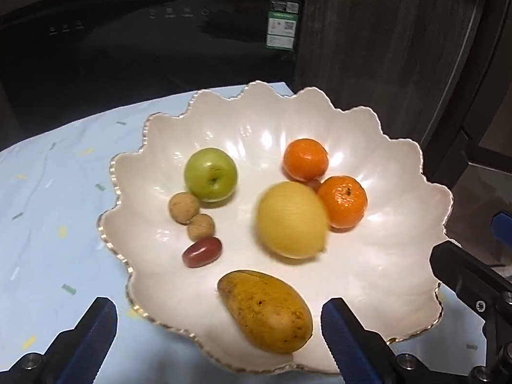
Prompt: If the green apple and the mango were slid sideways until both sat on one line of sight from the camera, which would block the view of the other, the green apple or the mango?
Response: the mango

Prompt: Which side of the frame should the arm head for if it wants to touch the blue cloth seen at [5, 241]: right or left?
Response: left

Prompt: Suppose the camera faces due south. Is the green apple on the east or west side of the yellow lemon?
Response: east

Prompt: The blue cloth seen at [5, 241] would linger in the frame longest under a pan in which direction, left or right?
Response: left

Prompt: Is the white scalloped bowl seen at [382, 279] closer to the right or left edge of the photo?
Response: right

